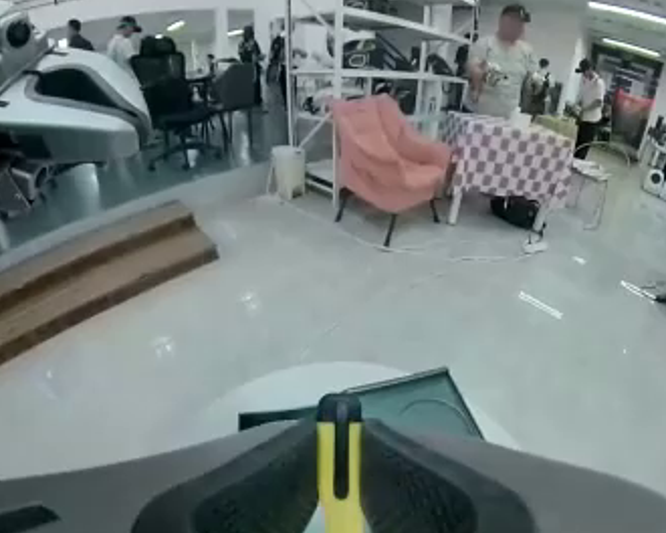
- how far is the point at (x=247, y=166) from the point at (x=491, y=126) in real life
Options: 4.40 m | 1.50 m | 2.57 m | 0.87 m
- 2.57 m
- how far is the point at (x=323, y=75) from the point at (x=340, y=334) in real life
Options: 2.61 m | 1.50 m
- 2.61 m
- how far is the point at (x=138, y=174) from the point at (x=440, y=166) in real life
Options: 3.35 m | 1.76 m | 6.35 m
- 3.35 m
